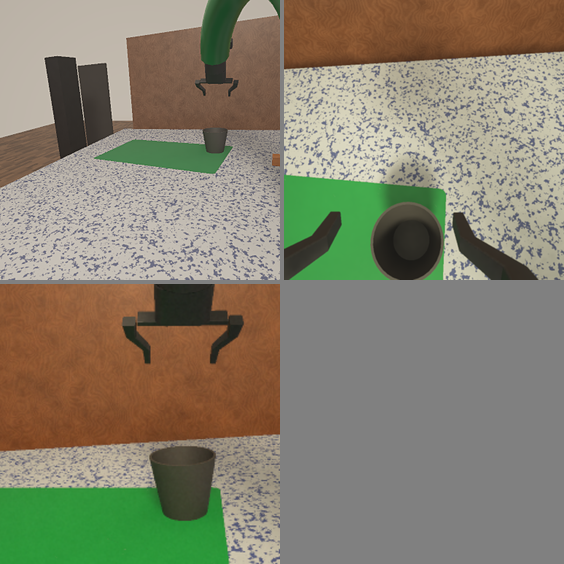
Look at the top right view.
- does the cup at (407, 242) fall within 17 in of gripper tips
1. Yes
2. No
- 1.
